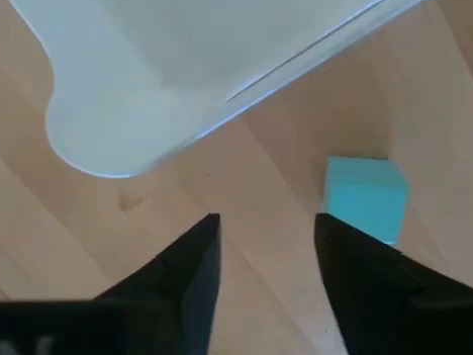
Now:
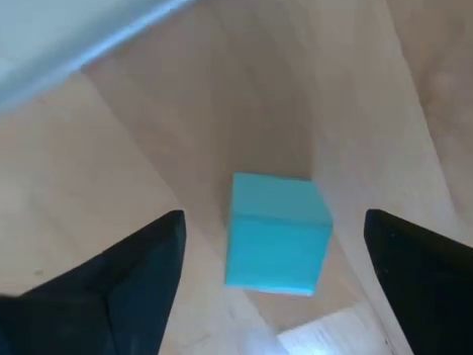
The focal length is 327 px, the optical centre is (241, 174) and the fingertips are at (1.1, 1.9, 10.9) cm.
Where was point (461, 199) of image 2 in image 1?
out of view
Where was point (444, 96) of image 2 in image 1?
out of view
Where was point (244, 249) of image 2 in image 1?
[339, 204]
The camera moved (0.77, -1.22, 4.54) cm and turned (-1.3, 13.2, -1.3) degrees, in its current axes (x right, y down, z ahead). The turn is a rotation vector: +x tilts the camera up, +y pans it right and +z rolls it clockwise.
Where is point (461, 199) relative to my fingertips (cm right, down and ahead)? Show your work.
In image 1: out of view, so can't triangulate
Estimated depth ~ 12.6 cm
Right of the camera = (x - centre x) * depth / focal length = (461 - 241) * 12.6 / 327 = 8.5 cm
Down from the camera = (y - centre y) * depth / focal length = (199 - 174) * 12.6 / 327 = 1.0 cm
From the fingertips = (right, down, depth) - fingertips = (8.5, 1.0, 12.6) - (1.1, 1.9, 10.9) = (7.4, -0.9, 1.7) cm
Between the fingers? no
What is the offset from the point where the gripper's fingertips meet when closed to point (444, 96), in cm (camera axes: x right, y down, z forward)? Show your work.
In image 1: out of view, so can't triangulate
Estimated depth ~ 10.9 cm
Right of the camera = (x - centre x) * depth / focal length = (444 - 241) * 10.9 / 327 = 6.8 cm
Down from the camera = (y - centre y) * depth / focal length = (96 - 174) * 10.9 / 327 = -2.6 cm
From the fingertips = (right, down, depth) - fingertips = (6.8, -2.6, 10.9) - (1.1, 1.9, 10.9) = (5.7, -4.5, 0.0) cm
Between the fingers? no
